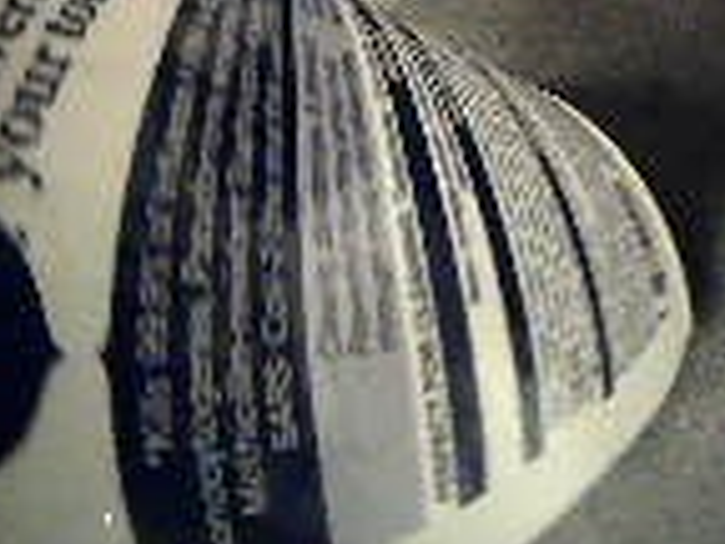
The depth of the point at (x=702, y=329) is 8.2 centimetres.
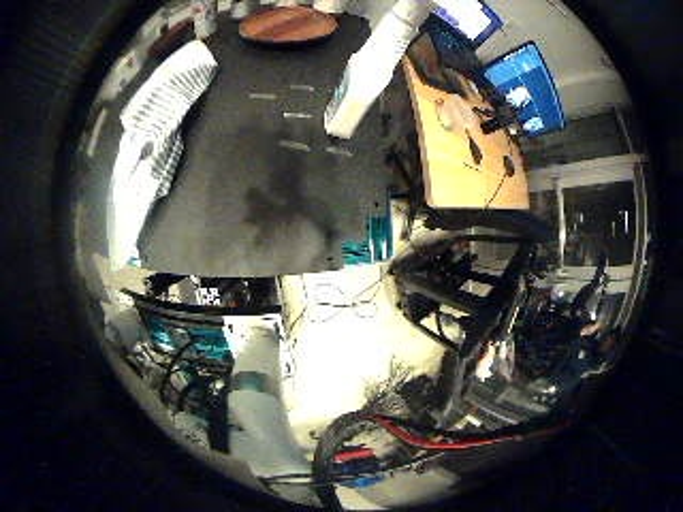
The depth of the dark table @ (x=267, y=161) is 23.0 centimetres.
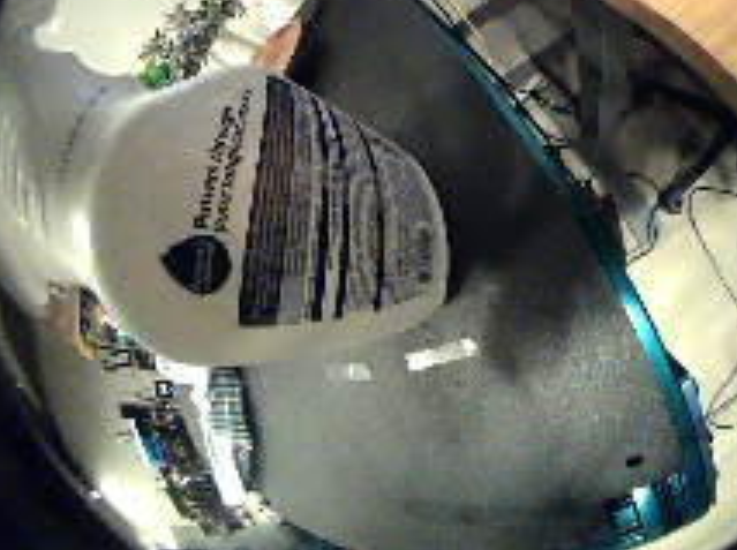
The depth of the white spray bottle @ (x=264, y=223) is 6.8 centimetres.
